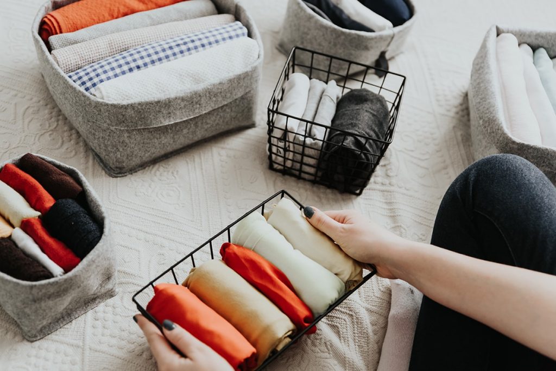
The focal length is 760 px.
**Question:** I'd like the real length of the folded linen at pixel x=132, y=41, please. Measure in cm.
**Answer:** 33 cm.

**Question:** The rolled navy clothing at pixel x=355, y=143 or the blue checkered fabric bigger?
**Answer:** The blue checkered fabric.

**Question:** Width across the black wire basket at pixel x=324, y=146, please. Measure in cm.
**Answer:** 23 cm.

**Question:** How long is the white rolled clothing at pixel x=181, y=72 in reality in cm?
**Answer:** 30 cm.

